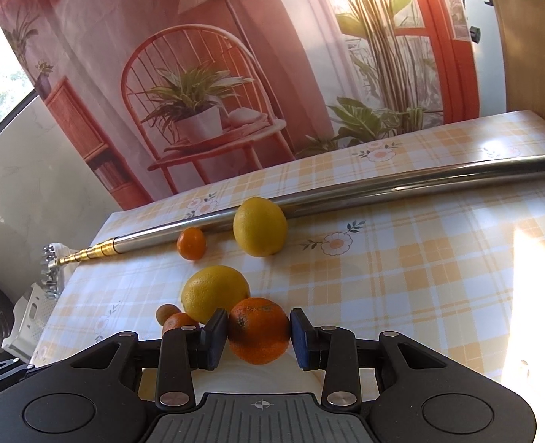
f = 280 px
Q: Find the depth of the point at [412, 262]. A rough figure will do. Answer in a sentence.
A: Judging by eye, the point at [412, 262] is 22 centimetres from the camera.
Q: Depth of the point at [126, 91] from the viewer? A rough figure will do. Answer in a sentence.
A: In this image, the depth of the point at [126, 91] is roughly 66 centimetres.
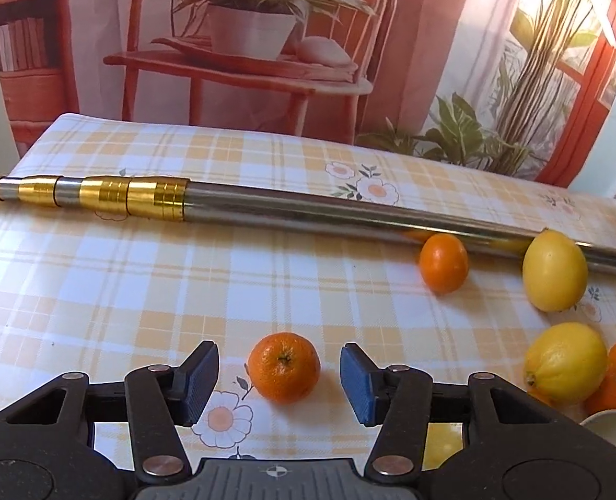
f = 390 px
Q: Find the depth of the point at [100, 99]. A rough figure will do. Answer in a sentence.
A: Judging by eye, the point at [100, 99] is 61 centimetres from the camera.
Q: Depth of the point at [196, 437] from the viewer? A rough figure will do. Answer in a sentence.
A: In this image, the depth of the point at [196, 437] is roughly 17 centimetres.
